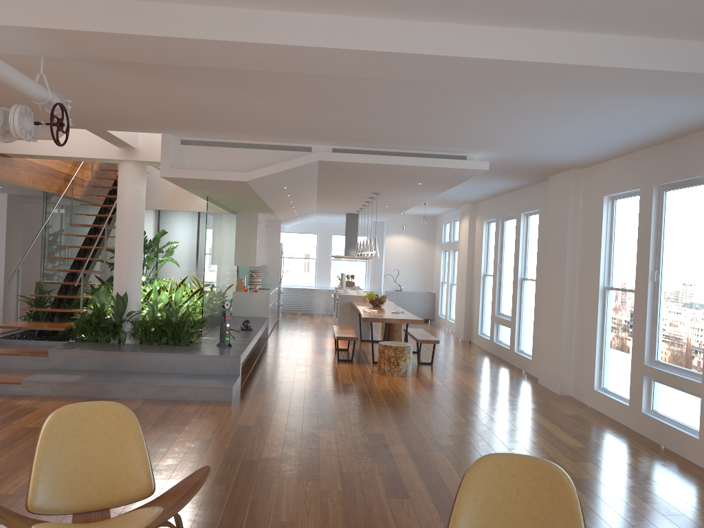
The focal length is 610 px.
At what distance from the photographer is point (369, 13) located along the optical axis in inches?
125

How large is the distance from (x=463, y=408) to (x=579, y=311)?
192cm

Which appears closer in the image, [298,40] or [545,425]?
[298,40]

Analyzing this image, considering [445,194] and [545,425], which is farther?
[445,194]

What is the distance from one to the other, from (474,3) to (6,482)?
3.96m

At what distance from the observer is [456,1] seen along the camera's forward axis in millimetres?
2964

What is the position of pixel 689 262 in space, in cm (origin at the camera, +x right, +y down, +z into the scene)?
(289, -1, 523)

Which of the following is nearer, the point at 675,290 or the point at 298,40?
the point at 298,40

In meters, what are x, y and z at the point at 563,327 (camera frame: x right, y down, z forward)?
(2.53, 0.76, 7.30)

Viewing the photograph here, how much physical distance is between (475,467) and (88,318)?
19.6 feet

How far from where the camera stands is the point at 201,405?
6012mm

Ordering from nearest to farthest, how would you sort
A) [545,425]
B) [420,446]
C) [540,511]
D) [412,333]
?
[540,511] < [420,446] < [545,425] < [412,333]

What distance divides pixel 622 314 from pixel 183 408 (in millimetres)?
4538

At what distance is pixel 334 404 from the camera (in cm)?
632

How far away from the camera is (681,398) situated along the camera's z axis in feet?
17.2

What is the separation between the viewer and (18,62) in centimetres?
401

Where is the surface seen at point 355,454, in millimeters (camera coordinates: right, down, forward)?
(29, 1482, 4754)

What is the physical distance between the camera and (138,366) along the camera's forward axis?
6.75m

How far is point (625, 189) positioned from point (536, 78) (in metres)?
3.16

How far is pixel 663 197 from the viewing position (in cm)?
563

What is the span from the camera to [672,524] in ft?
12.2

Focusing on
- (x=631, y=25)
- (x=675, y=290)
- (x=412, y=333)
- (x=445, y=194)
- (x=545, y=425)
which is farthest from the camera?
(x=445, y=194)

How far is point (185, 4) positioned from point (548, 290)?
598cm
